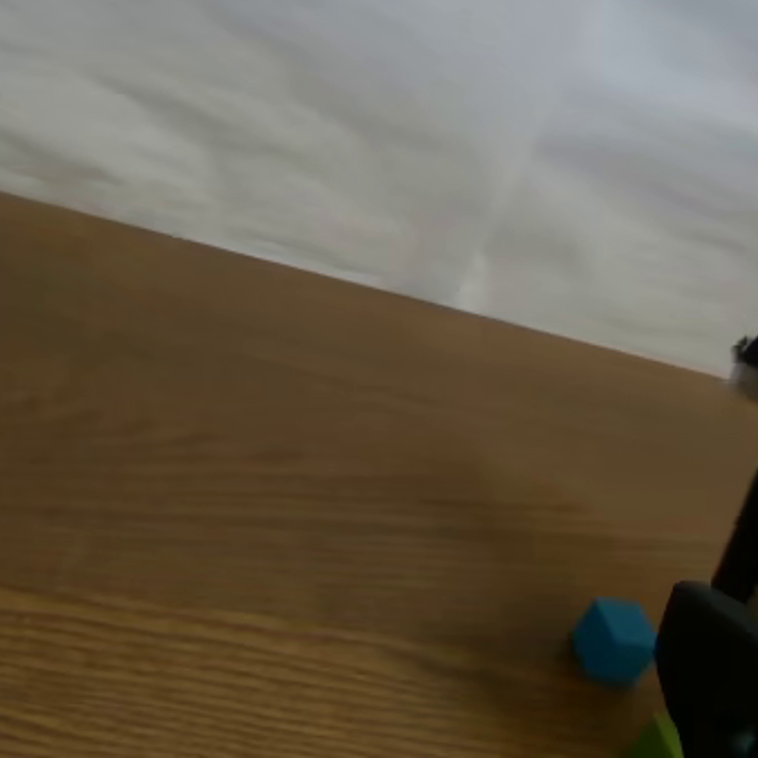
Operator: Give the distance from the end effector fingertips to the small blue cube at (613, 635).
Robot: Approximately 29.5 centimeters.
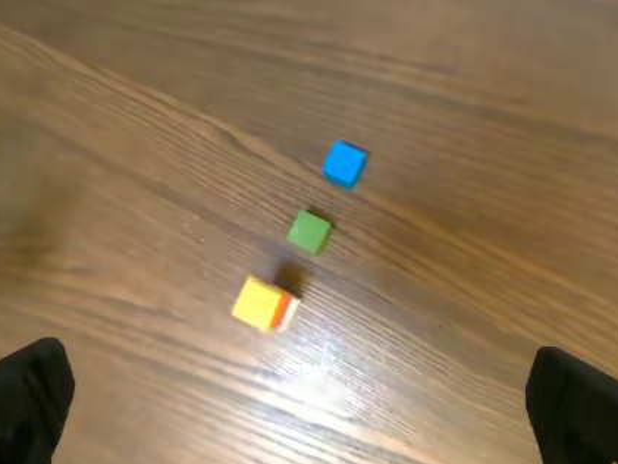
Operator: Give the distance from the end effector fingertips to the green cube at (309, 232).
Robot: Approximately 26.6 centimeters.
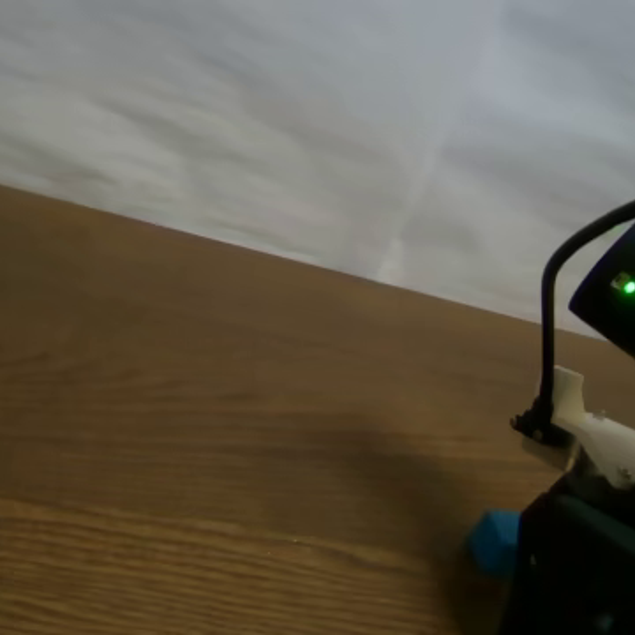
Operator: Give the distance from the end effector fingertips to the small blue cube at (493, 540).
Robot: Approximately 29.8 centimeters.
